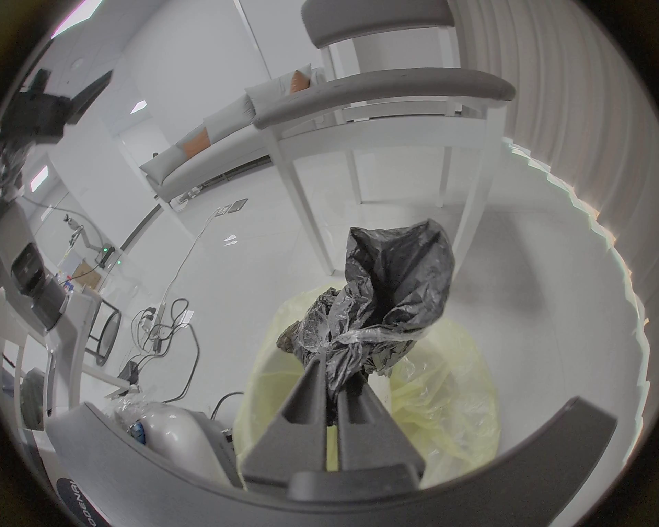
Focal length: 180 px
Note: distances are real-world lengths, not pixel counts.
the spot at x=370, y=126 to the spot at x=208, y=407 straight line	74.3 cm.
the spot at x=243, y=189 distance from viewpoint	131.7 cm.
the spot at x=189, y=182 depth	163.4 cm.
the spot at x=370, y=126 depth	20.0 cm.
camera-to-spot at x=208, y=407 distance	36.6 cm.
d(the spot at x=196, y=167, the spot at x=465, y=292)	238.6 cm.
